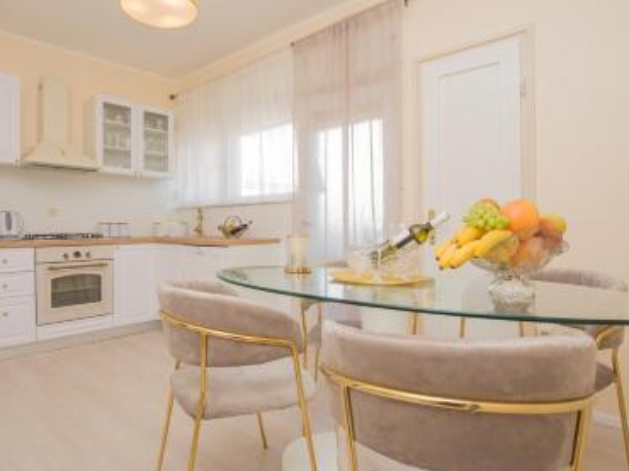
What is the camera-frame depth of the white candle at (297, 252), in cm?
174.3
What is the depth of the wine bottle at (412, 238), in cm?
148.8
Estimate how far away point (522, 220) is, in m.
1.05
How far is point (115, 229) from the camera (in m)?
4.12
